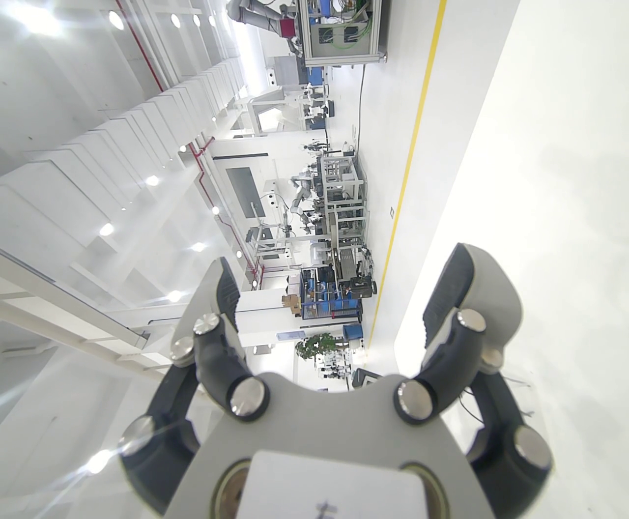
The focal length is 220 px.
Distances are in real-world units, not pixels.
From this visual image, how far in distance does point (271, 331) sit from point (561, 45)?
6182 mm

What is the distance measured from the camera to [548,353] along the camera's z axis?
0.231m

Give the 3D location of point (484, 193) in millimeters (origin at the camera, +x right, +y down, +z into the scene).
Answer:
(213, -69, 307)

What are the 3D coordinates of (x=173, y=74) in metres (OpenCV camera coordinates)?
(-3.079, -3.237, 4.213)

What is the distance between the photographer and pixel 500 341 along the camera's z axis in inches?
2.89

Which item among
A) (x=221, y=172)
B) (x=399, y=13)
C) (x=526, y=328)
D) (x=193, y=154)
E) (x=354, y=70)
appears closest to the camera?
(x=526, y=328)

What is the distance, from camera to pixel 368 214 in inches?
162.04

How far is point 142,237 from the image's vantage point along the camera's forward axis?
152.30 inches

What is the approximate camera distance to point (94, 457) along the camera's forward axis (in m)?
3.781

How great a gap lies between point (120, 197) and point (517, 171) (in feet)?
15.766

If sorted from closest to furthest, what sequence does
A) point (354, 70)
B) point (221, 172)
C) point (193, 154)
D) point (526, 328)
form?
1. point (526, 328)
2. point (354, 70)
3. point (193, 154)
4. point (221, 172)

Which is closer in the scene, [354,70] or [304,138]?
[354,70]

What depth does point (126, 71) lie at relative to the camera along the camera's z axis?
3808 millimetres

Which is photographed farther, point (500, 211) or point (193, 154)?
point (193, 154)

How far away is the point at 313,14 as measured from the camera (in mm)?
2242

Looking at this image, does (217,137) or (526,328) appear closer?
(526,328)

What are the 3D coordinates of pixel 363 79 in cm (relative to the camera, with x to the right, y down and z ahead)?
(48.2, -258.6, 345.7)

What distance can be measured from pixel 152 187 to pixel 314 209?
3.190 meters

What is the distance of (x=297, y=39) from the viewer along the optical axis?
254.7 cm

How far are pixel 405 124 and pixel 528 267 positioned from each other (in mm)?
2350

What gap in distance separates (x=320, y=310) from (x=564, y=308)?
18.613 feet

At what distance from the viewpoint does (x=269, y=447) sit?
0.160 feet

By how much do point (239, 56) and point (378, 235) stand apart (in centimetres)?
597.3
